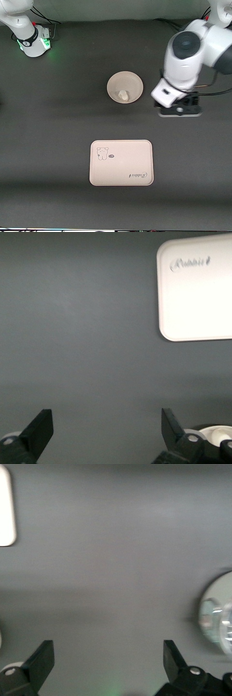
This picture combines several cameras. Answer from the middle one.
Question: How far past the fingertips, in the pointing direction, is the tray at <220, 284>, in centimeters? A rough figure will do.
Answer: About 27 cm, forward only.

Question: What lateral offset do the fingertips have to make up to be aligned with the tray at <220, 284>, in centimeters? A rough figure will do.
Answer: 23 cm to the right or so.

